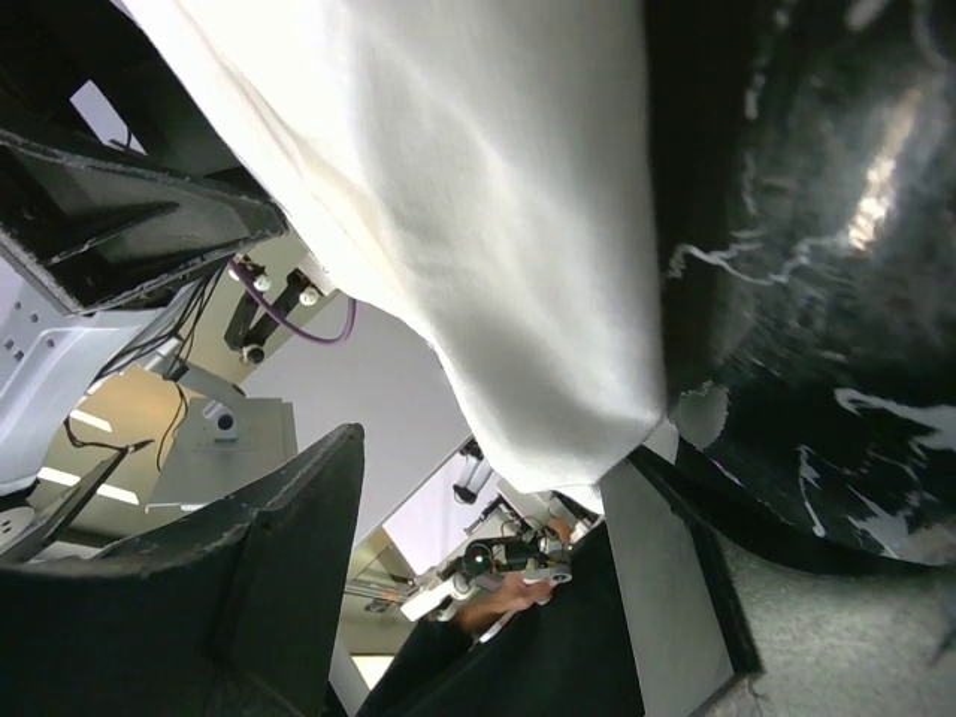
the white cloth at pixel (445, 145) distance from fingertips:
4 inches
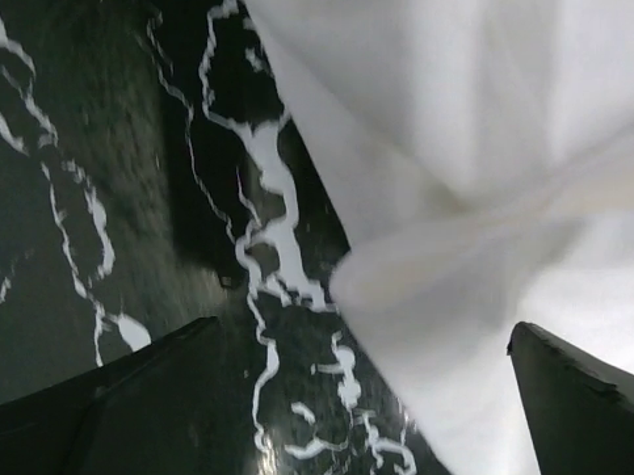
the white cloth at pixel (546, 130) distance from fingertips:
3 inches
